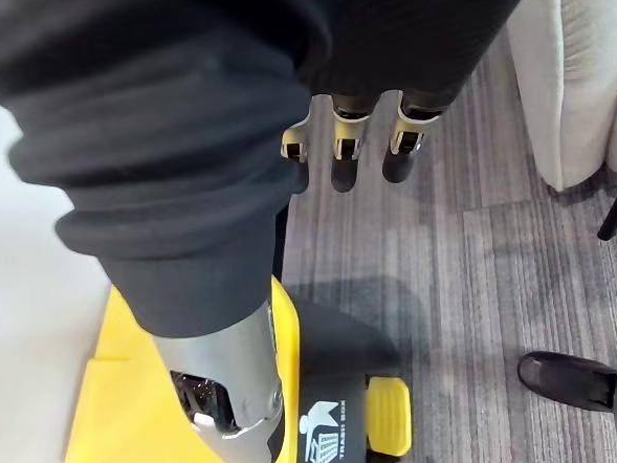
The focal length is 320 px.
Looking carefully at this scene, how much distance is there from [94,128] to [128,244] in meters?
0.02

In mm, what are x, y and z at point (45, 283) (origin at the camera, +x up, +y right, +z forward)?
(-66, -336, 389)

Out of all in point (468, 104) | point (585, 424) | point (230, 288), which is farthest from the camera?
point (468, 104)

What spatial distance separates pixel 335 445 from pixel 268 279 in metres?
0.35

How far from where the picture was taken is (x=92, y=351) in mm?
417

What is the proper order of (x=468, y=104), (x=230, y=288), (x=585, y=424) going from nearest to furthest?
(x=230, y=288) → (x=585, y=424) → (x=468, y=104)

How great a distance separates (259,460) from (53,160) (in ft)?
0.25

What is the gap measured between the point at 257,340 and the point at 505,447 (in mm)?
603

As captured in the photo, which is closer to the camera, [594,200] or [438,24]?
[438,24]

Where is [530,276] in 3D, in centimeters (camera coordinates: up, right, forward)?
(-7.5, 36.9, 53.7)

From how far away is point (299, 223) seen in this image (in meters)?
0.82

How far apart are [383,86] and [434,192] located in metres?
0.62

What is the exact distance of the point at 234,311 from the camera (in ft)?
0.20

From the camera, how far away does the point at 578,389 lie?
42.4 centimetres

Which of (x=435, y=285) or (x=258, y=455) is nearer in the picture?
(x=258, y=455)

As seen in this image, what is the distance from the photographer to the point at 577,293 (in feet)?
1.65

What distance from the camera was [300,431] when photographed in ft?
0.91

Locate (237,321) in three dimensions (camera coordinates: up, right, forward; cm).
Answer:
(-1.8, -1.4, 6.1)

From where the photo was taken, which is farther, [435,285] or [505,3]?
[435,285]

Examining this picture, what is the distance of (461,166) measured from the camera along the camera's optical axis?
0.65m

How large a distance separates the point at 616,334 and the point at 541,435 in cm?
18.5

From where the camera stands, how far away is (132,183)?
0.05 metres

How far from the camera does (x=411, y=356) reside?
1.883 ft
